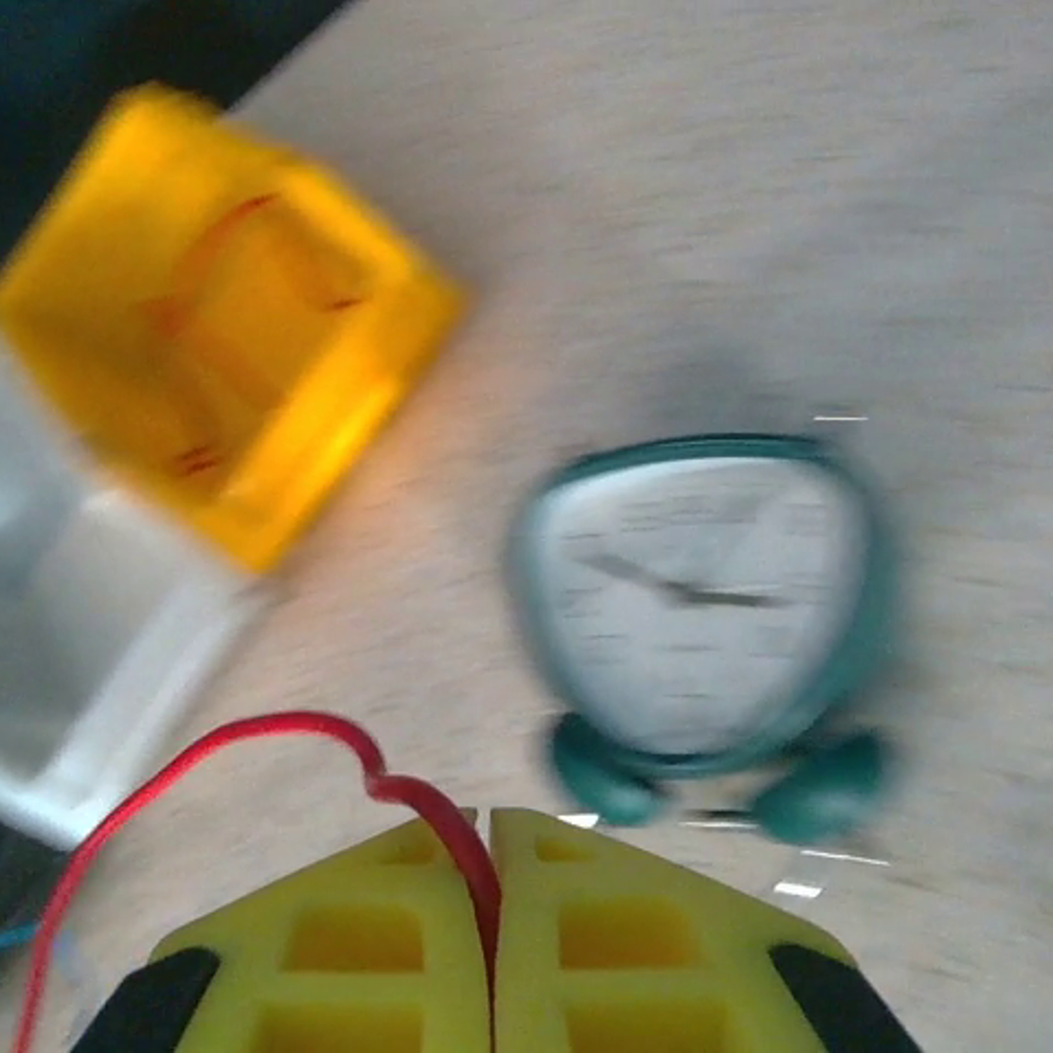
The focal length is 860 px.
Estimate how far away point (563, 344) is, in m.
0.296
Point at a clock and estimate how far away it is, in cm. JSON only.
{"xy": [704, 588], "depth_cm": 19.8}
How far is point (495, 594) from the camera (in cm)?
28.2
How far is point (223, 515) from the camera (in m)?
0.290
